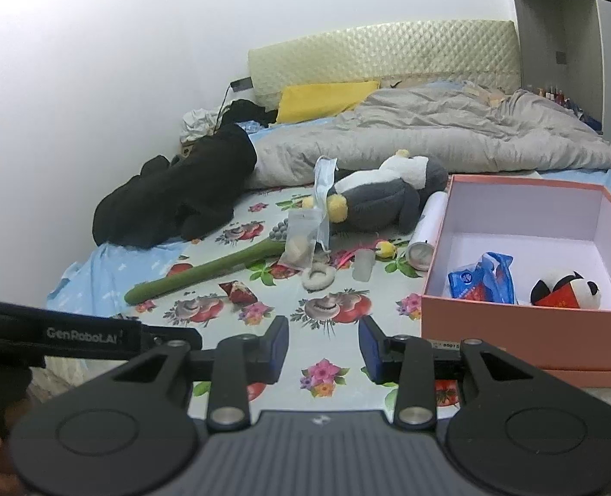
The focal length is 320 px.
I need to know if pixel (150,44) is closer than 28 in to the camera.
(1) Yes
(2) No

(2) No

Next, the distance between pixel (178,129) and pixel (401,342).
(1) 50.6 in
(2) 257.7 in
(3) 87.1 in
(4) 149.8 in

(3) 87.1 in

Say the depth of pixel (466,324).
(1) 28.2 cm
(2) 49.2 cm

(1) 28.2 cm

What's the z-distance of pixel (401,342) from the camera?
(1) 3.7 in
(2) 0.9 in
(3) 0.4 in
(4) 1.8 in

(1) 3.7 in

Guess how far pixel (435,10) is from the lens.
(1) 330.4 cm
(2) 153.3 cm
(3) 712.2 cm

(2) 153.3 cm

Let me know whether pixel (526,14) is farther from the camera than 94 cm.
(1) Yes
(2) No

(1) Yes

